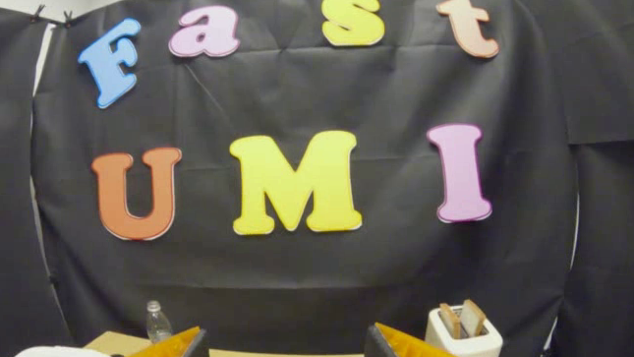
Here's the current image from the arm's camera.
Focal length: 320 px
1. Find the distance between the chopstick holder seen at (464, 344) and the camera. Use mm.
The depth is 482 mm.
2. Estimate the camera's range to point (142, 327). Use mm.
Somewhere near 802 mm.
3. How far is point (370, 207) from me, looking through this camera, in mm?
It's 869 mm away.
4. Say how far point (543, 222) is from the chopstick holder seen at (464, 344). Use mm.
606 mm or so.
